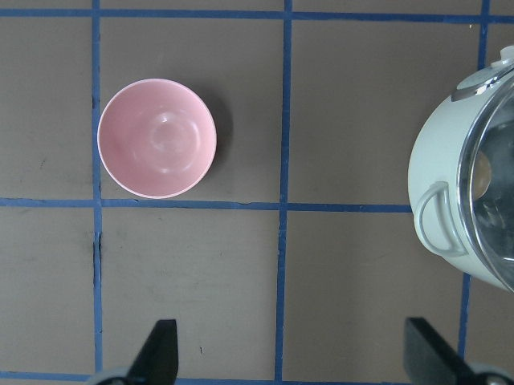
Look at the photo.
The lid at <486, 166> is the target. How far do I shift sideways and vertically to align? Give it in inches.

Right 9.7 in, up 2.4 in

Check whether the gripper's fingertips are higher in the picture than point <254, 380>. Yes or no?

Yes

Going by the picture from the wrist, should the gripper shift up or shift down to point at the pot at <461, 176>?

Up

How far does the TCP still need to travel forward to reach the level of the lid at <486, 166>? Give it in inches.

10.5 in

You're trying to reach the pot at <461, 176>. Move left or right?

Right

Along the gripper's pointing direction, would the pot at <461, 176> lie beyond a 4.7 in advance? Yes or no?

Yes

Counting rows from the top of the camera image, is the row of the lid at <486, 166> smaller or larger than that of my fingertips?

Smaller

